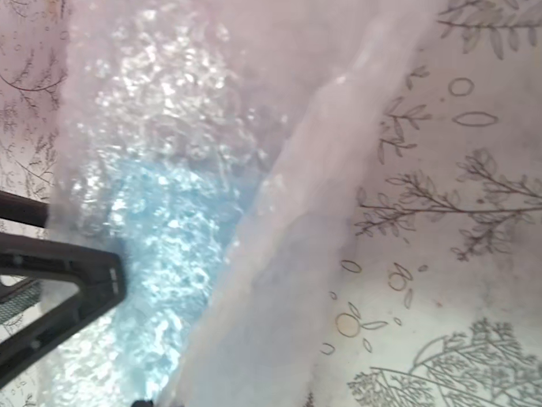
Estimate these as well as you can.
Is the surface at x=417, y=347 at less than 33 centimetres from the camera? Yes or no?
yes
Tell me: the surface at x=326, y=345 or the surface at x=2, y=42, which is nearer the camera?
the surface at x=326, y=345
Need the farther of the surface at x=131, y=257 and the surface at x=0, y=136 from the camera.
the surface at x=0, y=136
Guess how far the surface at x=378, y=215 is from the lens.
17.0 centimetres
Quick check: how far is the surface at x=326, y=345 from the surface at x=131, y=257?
9.2 centimetres
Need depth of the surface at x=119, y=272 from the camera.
13.0 centimetres
